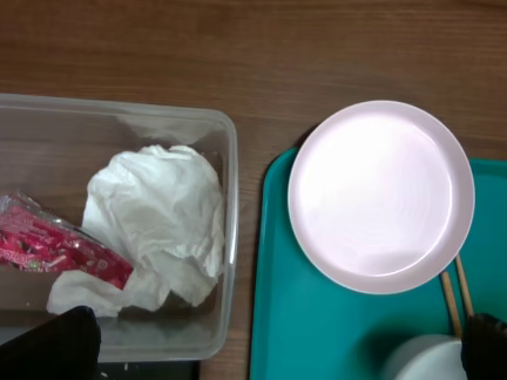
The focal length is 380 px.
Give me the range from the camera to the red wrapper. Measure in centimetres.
Approx. 32.6 centimeters.

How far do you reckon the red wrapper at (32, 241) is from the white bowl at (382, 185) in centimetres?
Approx. 32.7 centimeters.

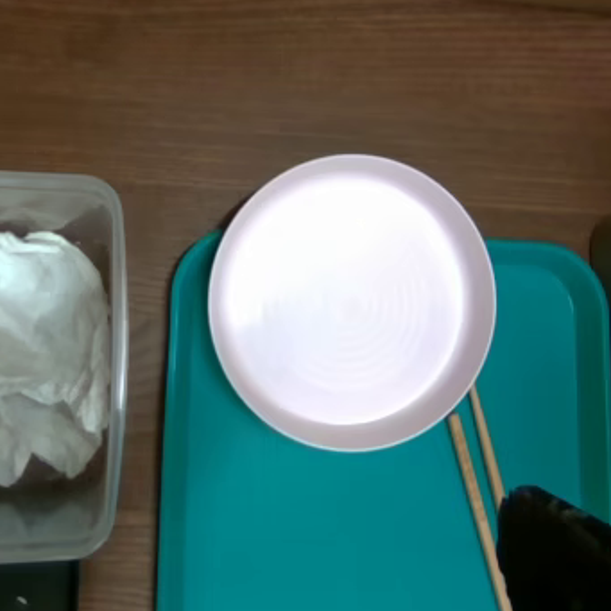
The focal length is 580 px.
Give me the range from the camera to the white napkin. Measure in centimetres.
Approx. 34.4 centimeters.

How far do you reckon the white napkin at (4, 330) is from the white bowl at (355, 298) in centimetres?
Approx. 22.3 centimeters.

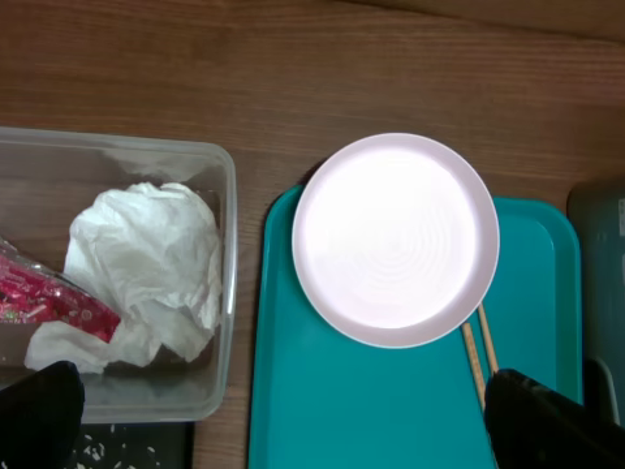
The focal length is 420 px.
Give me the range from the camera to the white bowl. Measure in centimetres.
Approx. 39.0 centimeters.

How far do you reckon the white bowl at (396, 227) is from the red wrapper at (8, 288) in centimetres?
Approx. 32.8 centimeters.

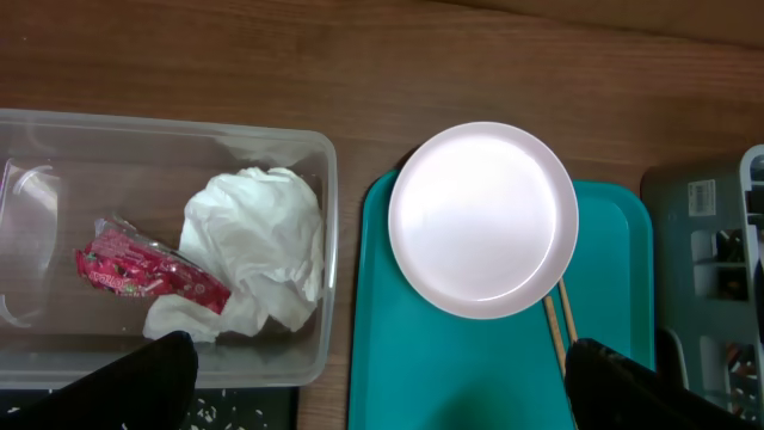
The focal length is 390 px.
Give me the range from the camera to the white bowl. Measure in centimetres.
Approx. 39.0 centimeters.

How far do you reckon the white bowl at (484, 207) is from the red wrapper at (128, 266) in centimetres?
Approx. 32.8 centimeters.

